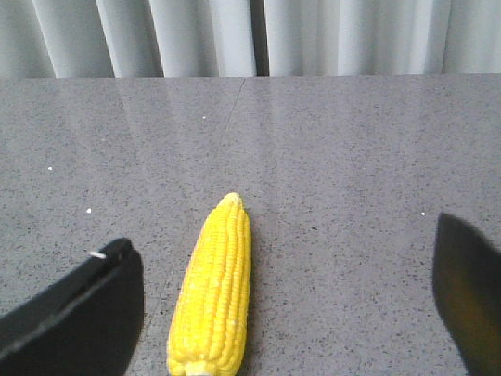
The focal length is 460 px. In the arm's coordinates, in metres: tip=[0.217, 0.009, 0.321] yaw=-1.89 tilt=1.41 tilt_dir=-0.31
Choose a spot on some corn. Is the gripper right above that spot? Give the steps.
Corn: at (214, 297)
Going straight down, the gripper lands: below the picture
Error right in the picture ≈ -0.062 m
Error up in the picture ≈ 0.134 m
Picture right, in the arm's axes = (cos(yaw), sin(yaw)) = (cos(-1.89), sin(-1.89)) = (-0.314, -0.949)
Picture up, in the arm's axes = (-sin(yaw), cos(yaw)) = (0.949, -0.314)
Move = error right × picture right + error up × picture up = -0.062 × (-0.314, -0.949) + 0.134 × (0.949, -0.314) = (0.147, 0.017) m
Goal = tip + move = (0.217, 0.009) + (0.147, 0.017) = (0.364, 0.026) m
Distance to move = √(0.147² + 0.017²) = 0.148 m
Lined up (within 0.02 m)? 0.148 ≥ 0.02, so no
